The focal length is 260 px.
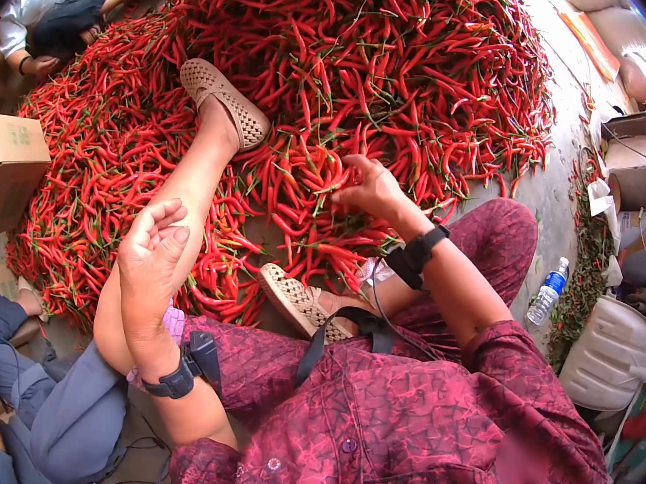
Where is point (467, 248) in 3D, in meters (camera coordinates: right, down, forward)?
(0.233, 0.008, 0.374)

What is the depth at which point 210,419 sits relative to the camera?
0.253 m

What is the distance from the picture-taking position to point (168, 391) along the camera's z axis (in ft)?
0.704

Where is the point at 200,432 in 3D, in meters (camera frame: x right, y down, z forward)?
(-0.154, 0.240, 0.237)

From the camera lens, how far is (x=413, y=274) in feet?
1.203

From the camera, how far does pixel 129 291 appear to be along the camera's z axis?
190 mm

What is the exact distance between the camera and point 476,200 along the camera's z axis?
0.507 metres

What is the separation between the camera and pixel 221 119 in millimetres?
389

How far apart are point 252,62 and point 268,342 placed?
1.779 feet

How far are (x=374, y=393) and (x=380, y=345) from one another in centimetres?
13.8

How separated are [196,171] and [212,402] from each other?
0.340 meters

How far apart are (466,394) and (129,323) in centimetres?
32.3

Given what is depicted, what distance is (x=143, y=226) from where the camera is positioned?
212mm

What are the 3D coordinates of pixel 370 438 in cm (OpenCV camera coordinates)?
(3.8, 15.4, 16.0)

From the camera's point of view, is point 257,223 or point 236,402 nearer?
point 236,402

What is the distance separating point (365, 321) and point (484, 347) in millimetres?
239

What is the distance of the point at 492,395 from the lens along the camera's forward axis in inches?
6.61

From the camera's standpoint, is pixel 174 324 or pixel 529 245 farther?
pixel 529 245

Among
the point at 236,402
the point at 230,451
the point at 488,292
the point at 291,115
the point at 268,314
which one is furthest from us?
the point at 268,314

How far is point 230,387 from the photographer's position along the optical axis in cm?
32.1

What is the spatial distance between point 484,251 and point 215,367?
42.1 cm

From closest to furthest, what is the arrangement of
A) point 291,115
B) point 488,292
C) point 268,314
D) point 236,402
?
point 488,292, point 236,402, point 291,115, point 268,314

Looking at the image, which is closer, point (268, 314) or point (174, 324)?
point (174, 324)
